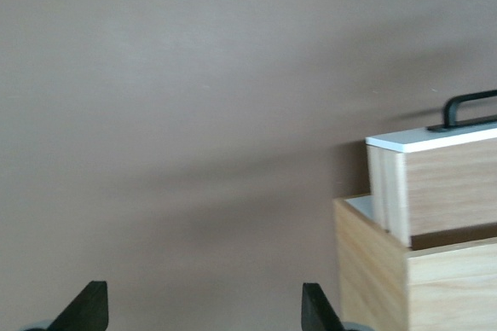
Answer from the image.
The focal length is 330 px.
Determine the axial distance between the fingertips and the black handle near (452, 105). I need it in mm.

The black handle near (452, 105): 212 mm.

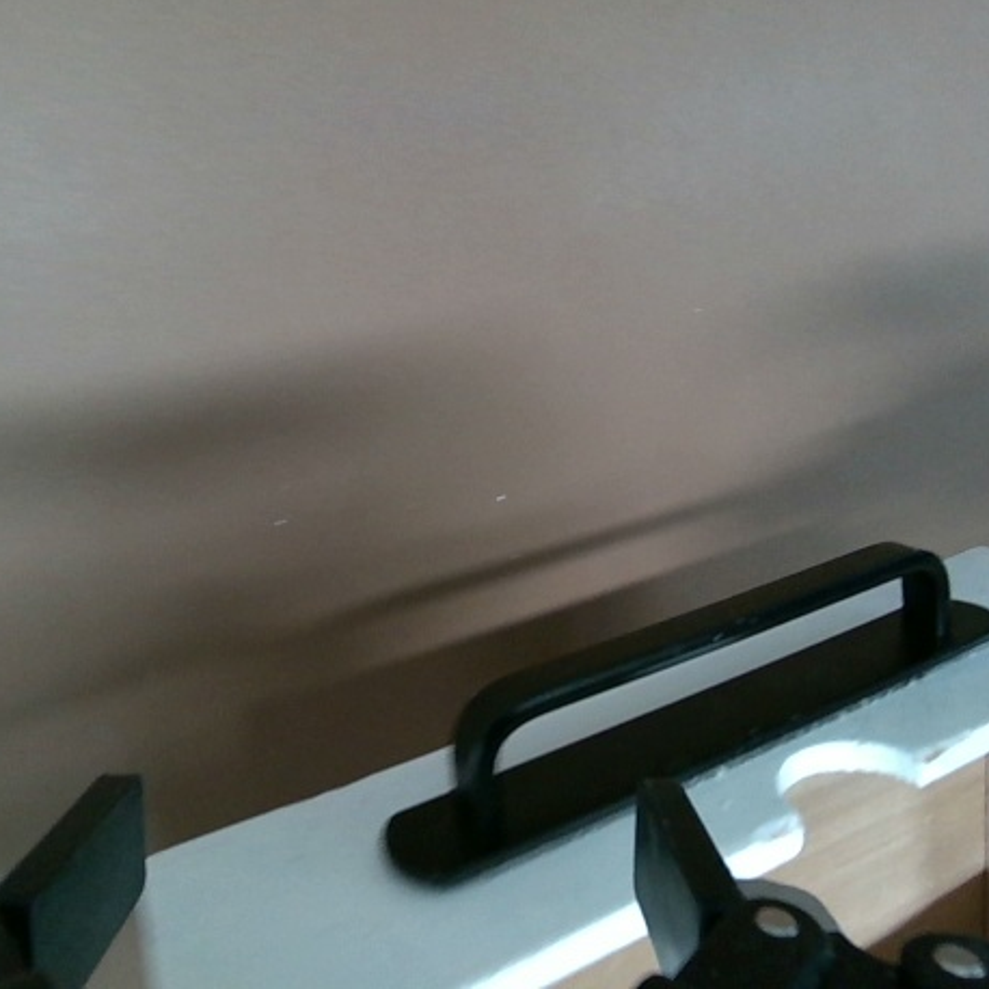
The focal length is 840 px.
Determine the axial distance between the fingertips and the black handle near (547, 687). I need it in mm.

The black handle near (547, 687): 60 mm.

